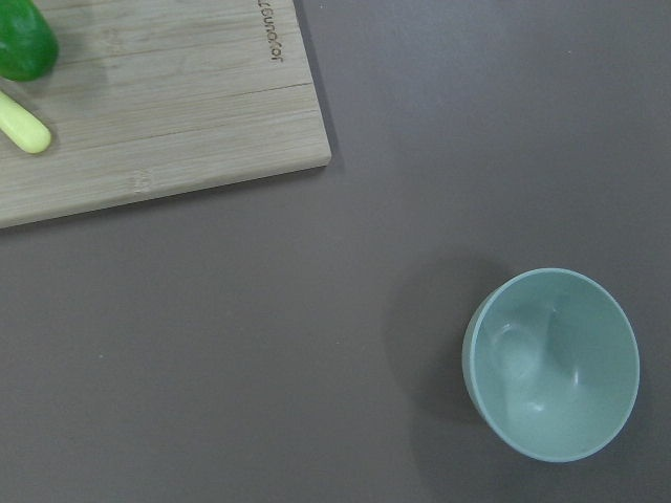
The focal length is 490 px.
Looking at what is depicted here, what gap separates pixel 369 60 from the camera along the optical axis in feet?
1.371

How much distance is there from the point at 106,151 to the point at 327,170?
0.542 ft

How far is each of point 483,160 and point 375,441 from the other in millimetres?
250

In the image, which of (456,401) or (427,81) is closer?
(456,401)

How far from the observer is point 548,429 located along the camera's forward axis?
14.74 inches

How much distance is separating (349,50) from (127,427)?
0.343m

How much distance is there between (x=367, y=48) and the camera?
1.376 feet

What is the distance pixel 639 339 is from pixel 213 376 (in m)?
0.364

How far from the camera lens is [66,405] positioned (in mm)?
337

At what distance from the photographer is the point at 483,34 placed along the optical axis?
0.442m

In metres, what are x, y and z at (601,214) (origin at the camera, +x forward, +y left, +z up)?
(0.437, -0.238, 0.036)

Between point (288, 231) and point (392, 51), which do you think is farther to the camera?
point (392, 51)

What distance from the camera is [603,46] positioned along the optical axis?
465 millimetres

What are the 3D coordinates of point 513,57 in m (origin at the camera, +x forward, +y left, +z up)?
(0.445, -0.162, 0.180)

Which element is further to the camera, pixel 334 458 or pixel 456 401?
pixel 456 401

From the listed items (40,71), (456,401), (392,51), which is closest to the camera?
(40,71)

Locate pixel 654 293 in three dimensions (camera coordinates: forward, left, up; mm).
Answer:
(437, -286, -36)

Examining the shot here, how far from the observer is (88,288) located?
1.152 ft

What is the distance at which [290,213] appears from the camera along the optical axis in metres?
0.386

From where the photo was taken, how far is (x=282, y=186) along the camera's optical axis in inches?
15.28

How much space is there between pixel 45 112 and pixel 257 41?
16.5 centimetres

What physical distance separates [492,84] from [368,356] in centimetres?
26.5

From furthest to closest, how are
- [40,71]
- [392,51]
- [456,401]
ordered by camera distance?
[392,51]
[456,401]
[40,71]
